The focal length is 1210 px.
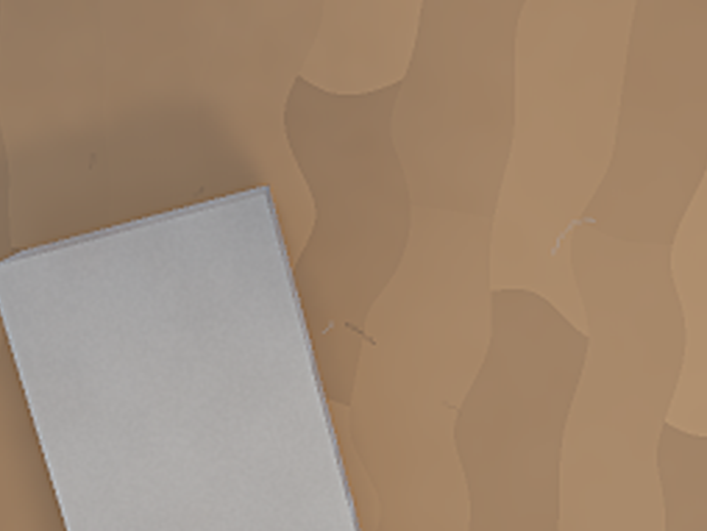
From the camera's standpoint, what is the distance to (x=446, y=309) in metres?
0.201

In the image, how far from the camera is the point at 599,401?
20.4 cm

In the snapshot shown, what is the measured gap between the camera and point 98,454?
177 mm

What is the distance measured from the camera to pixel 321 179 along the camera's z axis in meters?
0.197

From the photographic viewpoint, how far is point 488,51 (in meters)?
0.196

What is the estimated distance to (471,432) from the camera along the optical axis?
204 millimetres

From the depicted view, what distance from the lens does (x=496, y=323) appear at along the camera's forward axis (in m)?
0.201

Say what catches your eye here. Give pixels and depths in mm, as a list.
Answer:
- block (210, 507): 179 mm
